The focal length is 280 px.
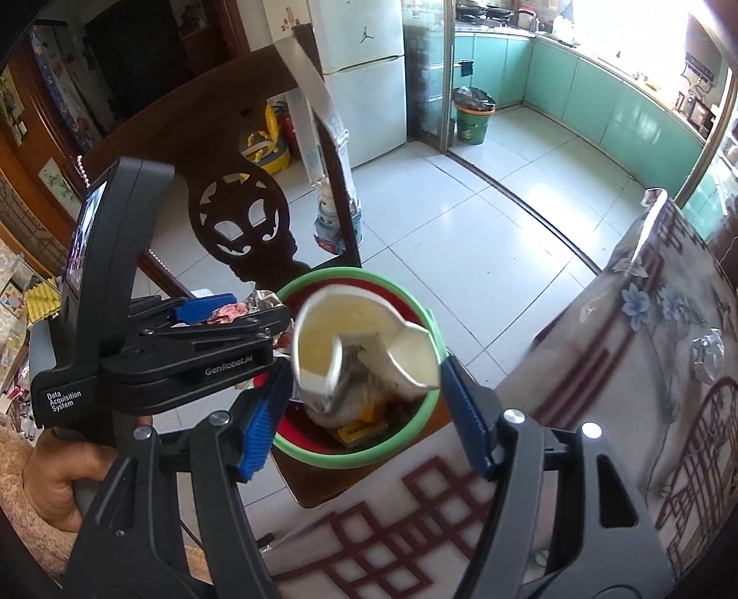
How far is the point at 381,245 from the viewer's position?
1.23 metres

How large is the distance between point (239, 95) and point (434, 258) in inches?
39.26

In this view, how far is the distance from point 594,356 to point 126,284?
0.35m

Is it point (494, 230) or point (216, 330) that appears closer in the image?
point (216, 330)

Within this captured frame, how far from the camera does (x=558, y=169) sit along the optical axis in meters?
1.44

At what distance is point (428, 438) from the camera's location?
0.22 metres

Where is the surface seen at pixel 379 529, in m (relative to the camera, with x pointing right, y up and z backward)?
(0.009, -0.187, -0.161)

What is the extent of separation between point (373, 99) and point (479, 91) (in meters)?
0.75

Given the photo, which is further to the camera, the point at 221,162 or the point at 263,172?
the point at 263,172

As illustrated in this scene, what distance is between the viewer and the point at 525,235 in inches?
46.83

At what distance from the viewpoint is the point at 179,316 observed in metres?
0.17

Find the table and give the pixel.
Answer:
[646,368]

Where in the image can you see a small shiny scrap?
(708, 352)

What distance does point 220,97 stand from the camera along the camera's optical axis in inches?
11.25

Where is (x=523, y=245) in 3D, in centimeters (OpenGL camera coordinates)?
(72.2, 20.2, -116.0)

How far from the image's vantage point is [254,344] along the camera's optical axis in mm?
125

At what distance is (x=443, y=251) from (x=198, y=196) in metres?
1.01

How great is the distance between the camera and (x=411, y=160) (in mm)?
1536

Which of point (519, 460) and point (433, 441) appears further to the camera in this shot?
point (433, 441)

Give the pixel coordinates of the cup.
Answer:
[364, 355]
